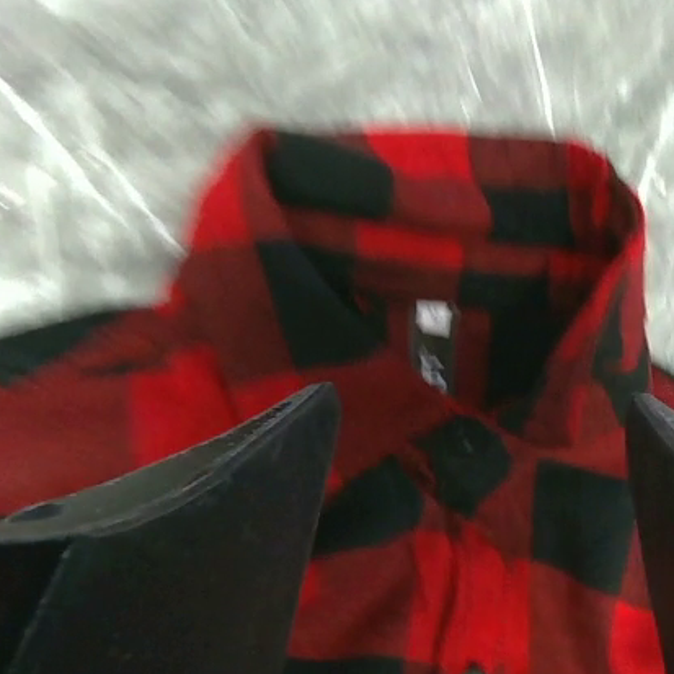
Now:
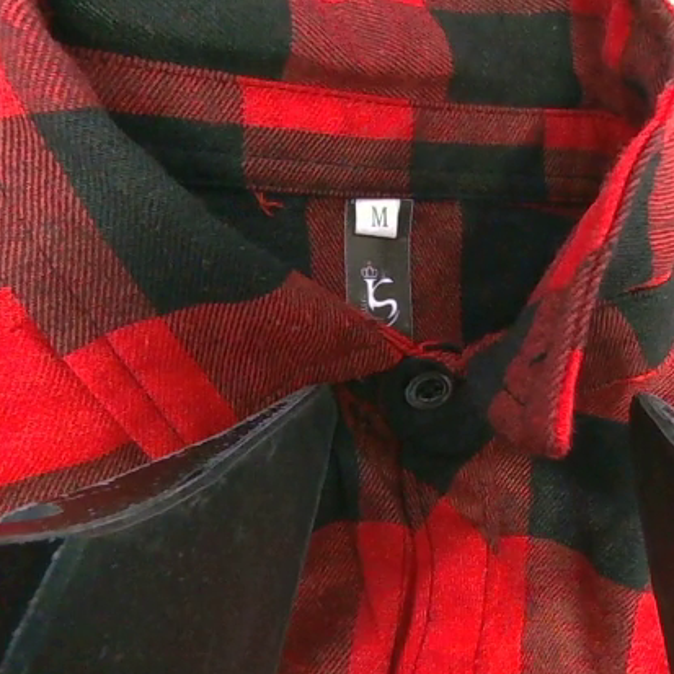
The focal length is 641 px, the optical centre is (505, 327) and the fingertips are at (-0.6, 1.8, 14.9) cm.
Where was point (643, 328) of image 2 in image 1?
[617, 400]
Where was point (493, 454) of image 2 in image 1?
[506, 494]
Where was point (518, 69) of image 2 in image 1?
[532, 225]
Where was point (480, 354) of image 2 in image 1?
[504, 413]
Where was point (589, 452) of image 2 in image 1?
[575, 496]
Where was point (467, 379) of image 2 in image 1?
[493, 431]
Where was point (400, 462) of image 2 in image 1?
[439, 497]
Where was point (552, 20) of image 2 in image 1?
[555, 194]
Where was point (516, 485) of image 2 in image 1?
[522, 519]
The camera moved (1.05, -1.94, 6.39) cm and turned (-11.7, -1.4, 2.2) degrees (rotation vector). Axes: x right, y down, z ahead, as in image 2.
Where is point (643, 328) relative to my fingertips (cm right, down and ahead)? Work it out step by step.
In image 1: (617, 400)
Lens distortion: small
Without the rotation = (617, 400) rotated by (11.7, 1.4, -2.2) degrees = (633, 264)
Disparity in y = 264 - 328 = -64 px
Pixels from centre = 264 - 327 = -63 px
Depth = (focal length * move down - pixels from centre * move ahead) / disparity = (641 * (-1.94) - (-63) * 6.39) / (-64) = (-1243.54 - (-402.57)) / (-64) = -840.97 / (-64) = 13.1 cm
Right of the camera = (x - centre x) * depth / focal length = (643 - 505) * 13.1 / 641 = 2.8 cm
Down from the camera = (y - centre y) * depth / focal length = (328 - 327) * 13.1 / 641 = 0.0 cm
From the fingertips = (right, down, depth) - fingertips = (2.8, 0.0, 13.1) - (-0.6, 1.8, 14.9) = (3.4, -1.8, -1.8) cm
Is that point where the fingertips would close? no
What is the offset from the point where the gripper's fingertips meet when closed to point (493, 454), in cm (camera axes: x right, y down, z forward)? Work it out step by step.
In image 1: (506, 494)
Lens distortion: small
Without the rotation = (506, 494) rotated by (11.7, 1.4, -2.2) degrees = (525, 359)
Disparity in y = 359 - 454 = -95 px
Pixels from centre = 359 - 327 = 32 px
Depth = (focal length * move down - pixels from centre * move ahead) / disparity = (641 * (-1.94) - 32 * 6.39) / (-95) = (-1243.54 - 204.48) / (-95) = -1448.02 / (-95) = 15.2 cm
Right of the camera = (x - centre x) * depth / focal length = (493 - 505) * 15.2 / 641 = -0.3 cm
Down from the camera = (y - centre y) * depth / focal length = (454 - 327) * 15.2 / 641 = 3.0 cm
From the fingertips = (right, down, depth) - fingertips = (-0.3, 3.0, 15.2) - (-0.6, 1.8, 14.9) = (0.3, 1.2, 0.3) cm
Is that point where the fingertips would close? maybe
